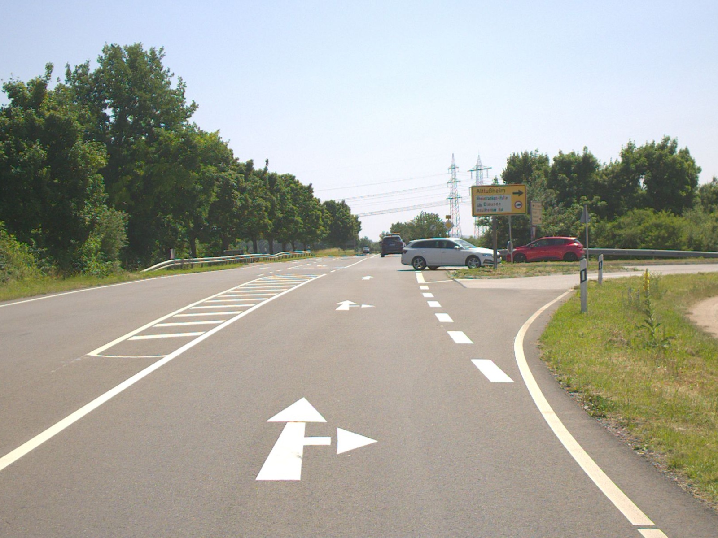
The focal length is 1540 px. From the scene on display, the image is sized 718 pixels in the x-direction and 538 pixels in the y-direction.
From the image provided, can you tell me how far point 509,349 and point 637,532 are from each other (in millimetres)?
12892

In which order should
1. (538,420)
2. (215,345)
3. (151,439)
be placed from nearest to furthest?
(151,439), (538,420), (215,345)

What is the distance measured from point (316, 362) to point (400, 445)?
723cm

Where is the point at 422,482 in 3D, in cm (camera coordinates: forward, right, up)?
(967, 40, -133)

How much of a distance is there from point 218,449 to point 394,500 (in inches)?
92.4

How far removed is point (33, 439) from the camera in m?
11.5

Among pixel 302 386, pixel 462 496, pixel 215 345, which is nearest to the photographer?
pixel 462 496

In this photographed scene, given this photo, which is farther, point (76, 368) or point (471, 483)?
point (76, 368)

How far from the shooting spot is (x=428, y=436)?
465 inches

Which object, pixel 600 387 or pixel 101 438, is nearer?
pixel 101 438

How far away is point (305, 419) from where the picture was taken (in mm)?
12779

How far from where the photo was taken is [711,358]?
2089 centimetres

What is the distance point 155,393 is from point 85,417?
1.96 metres

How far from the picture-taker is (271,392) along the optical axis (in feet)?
48.9

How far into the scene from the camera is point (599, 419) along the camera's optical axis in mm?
12947

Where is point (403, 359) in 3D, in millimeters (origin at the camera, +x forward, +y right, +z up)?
(18951, 550, -1113)

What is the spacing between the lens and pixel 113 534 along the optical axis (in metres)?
7.85

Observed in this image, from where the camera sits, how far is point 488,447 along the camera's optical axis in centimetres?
1112

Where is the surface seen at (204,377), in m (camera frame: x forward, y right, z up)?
(16.49, -1.65, -1.15)

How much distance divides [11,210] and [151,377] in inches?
1873

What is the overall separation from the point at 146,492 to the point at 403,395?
6198 millimetres

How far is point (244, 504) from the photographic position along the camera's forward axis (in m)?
8.76
